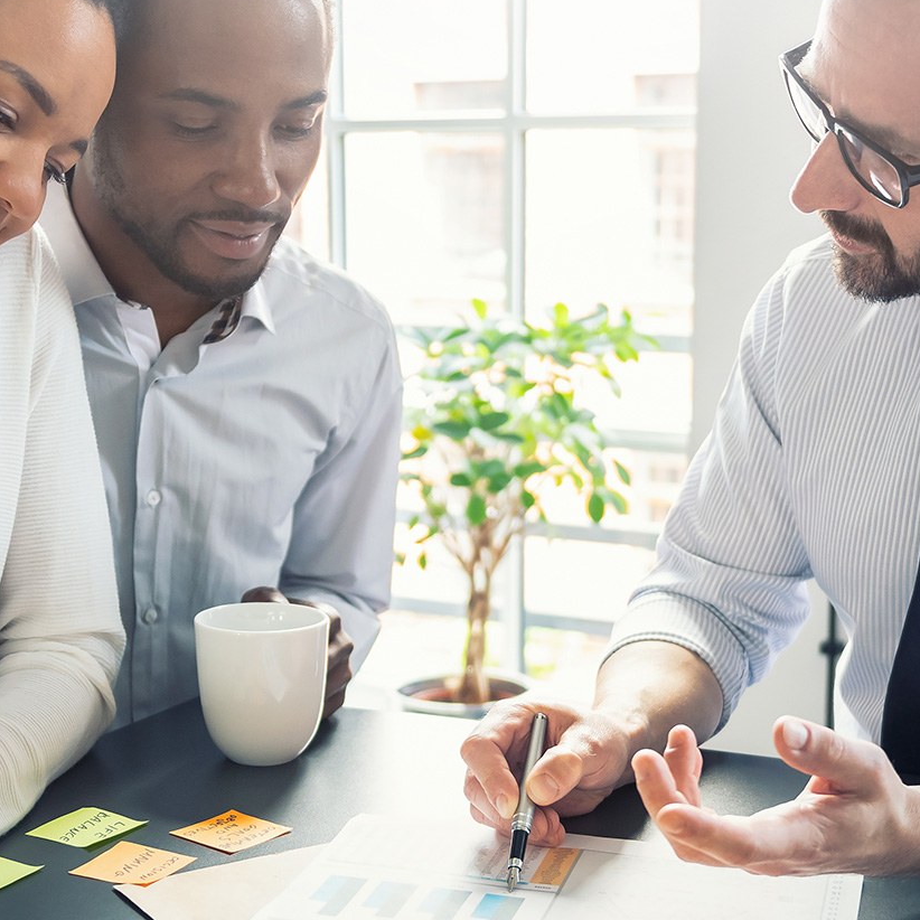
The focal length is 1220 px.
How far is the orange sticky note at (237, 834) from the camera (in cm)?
90.2
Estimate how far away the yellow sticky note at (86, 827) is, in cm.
90.5
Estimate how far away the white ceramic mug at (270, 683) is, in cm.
100.3
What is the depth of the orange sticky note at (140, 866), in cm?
84.6
